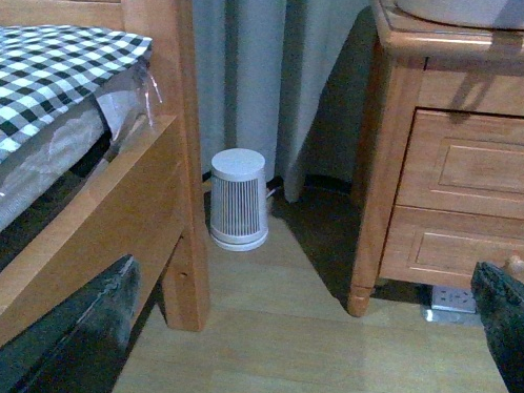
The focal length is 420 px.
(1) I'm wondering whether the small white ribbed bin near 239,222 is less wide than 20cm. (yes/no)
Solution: yes
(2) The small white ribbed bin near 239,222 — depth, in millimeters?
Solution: 910mm
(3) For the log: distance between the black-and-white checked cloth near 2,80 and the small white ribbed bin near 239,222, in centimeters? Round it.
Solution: 64cm
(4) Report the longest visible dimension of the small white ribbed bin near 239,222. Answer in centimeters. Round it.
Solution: 22cm
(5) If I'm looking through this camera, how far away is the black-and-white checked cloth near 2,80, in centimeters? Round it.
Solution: 30cm
